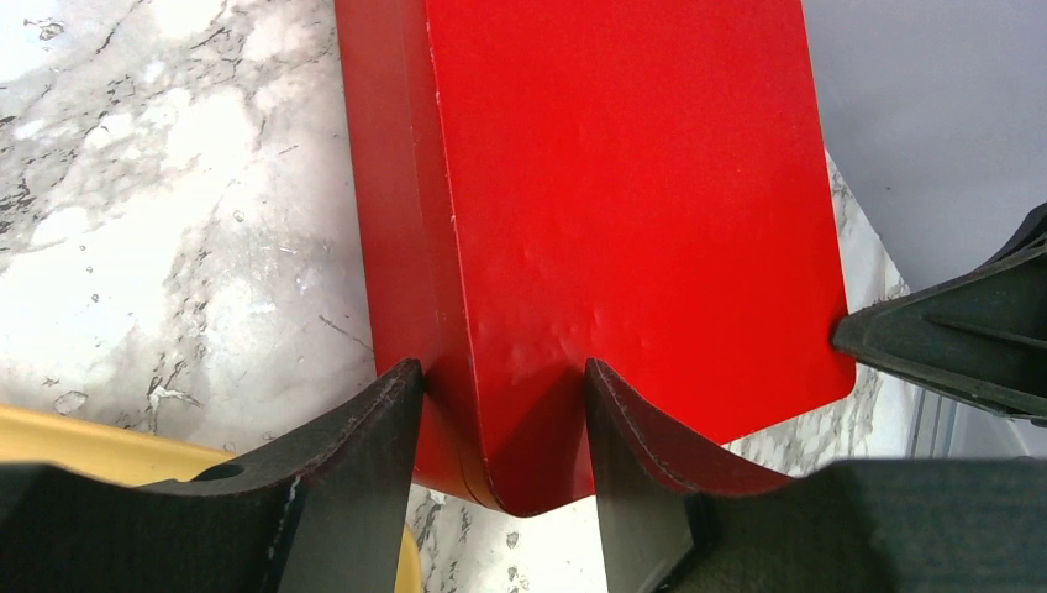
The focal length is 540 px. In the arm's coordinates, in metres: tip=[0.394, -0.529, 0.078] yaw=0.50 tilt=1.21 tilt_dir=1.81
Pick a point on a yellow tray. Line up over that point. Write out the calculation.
Yellow tray: at (129, 457)
Where the gripper would land: (503, 370)
Gap right in the image ≈ -0.082 m
Gap up in the image ≈ -0.023 m
Image right, in the arm's axes = (cos(yaw), sin(yaw)) = (cos(0.50), sin(0.50)) = (0.878, 0.479)
Image up, in the arm's axes = (-sin(yaw), cos(yaw)) = (-0.479, 0.878)
Move = gap right · image right + gap up · image up = -0.082 · (0.878, 0.479) + (-0.023) · (-0.479, 0.878) = (-0.061, -0.059) m
New position = tip + move = (0.394, -0.529) + (-0.061, -0.059) = (0.333, -0.588) m
Length of the move = √((-0.061)² + (-0.059)²) = 0.085 m
Lined up before the move (within 0.02 m)? 0.085 ≥ 0.02, so no
